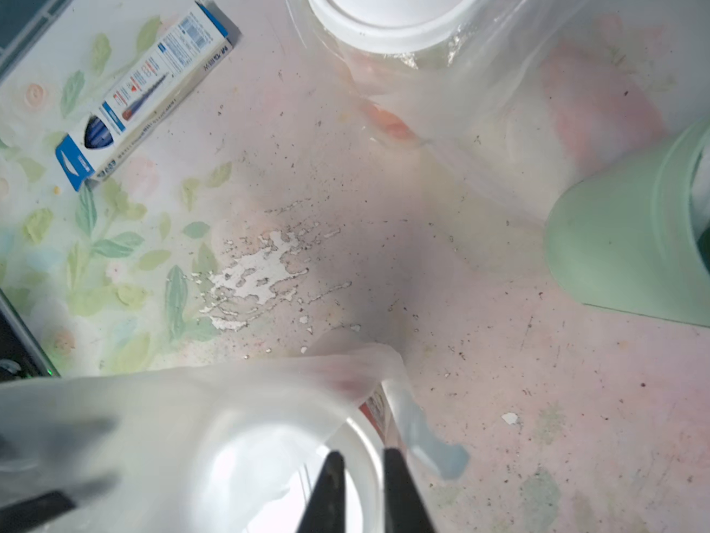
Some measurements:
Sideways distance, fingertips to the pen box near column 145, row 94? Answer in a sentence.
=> The arm's lateral step to align the jaws with the pen box near column 145, row 94 is 0.202 meters left.
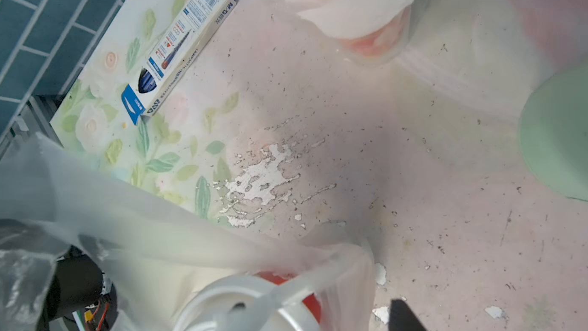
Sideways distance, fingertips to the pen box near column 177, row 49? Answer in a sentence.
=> The arm's lateral step to align the jaws with the pen box near column 177, row 49 is 0.172 meters left.
